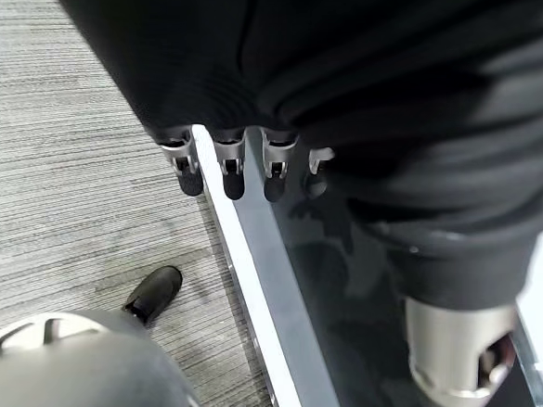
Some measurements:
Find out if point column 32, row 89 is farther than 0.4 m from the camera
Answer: Yes
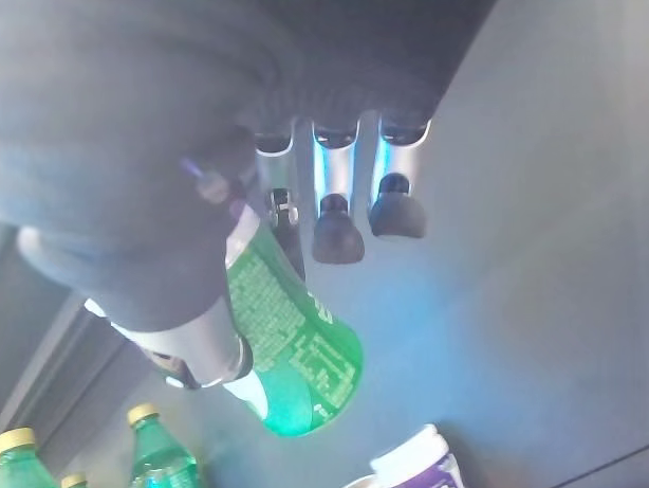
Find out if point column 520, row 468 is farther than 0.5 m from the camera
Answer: No
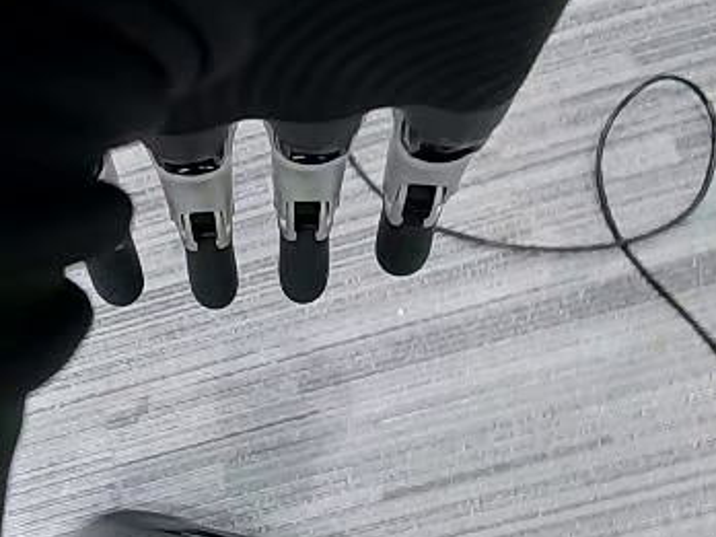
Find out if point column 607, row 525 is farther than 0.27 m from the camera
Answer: Yes
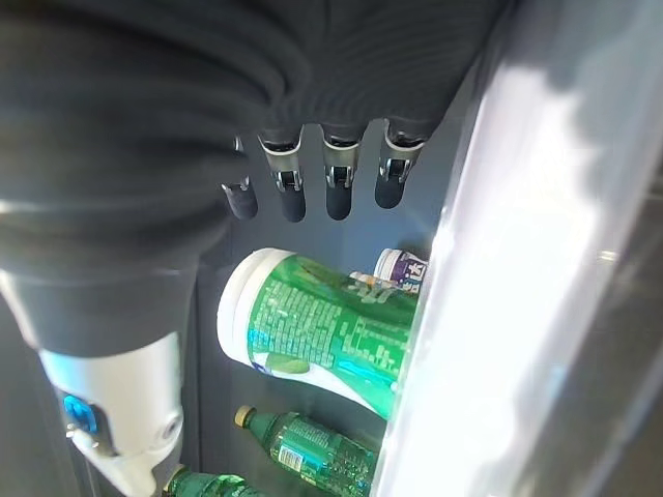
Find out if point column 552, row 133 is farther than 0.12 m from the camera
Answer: No
